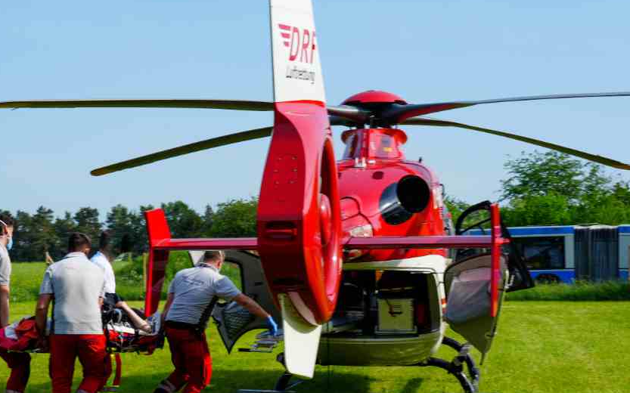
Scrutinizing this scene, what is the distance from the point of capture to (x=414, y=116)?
7923 mm

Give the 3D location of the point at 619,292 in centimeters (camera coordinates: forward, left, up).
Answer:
(2188, -858, -271)

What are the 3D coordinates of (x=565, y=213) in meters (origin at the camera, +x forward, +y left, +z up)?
(35.38, -11.42, -0.77)

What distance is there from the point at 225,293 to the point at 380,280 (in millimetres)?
2134

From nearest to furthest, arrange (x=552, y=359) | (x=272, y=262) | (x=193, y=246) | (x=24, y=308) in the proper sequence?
(x=272, y=262)
(x=193, y=246)
(x=552, y=359)
(x=24, y=308)

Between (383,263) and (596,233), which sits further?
(596,233)

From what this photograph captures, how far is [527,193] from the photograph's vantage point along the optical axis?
47.8 meters

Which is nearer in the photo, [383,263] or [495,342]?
[383,263]

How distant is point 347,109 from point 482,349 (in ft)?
8.44

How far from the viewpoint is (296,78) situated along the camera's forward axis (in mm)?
4586

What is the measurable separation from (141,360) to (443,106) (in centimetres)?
633

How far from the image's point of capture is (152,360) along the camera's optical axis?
36.9 ft

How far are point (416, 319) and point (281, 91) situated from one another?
405 cm

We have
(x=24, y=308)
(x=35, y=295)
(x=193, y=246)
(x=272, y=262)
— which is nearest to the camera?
(x=272, y=262)

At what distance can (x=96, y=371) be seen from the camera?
6203 mm

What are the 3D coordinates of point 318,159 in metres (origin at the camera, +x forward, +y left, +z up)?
(4.39, -0.02, 0.21)

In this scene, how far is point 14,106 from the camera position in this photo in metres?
6.06

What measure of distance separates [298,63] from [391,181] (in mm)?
3145

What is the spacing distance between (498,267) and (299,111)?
258 cm

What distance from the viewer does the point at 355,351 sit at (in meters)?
7.35

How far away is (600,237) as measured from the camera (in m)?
24.4

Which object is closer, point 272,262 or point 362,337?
point 272,262

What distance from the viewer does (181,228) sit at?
65490 mm
